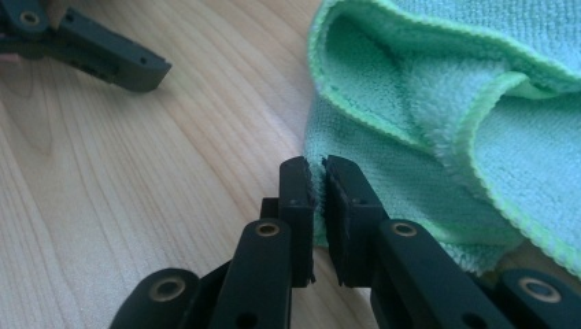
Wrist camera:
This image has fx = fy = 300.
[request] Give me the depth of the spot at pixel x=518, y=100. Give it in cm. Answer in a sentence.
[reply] Seen from the camera, the spot at pixel x=518, y=100 lies at a depth of 10.2 cm.
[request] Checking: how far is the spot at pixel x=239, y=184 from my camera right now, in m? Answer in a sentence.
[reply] The camera sees the spot at pixel x=239, y=184 at a depth of 0.120 m.
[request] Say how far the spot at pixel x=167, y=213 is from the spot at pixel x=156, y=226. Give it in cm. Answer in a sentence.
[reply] distance from the spot at pixel x=167, y=213 to the spot at pixel x=156, y=226 is roughly 0.6 cm
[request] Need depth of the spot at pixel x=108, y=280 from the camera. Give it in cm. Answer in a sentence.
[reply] The spot at pixel x=108, y=280 appears at a camera distance of 10.9 cm.
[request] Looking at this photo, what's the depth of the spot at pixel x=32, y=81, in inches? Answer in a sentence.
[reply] The z-distance from the camera to the spot at pixel x=32, y=81 is 6.1 in.
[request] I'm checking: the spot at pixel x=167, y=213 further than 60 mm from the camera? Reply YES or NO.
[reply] YES.
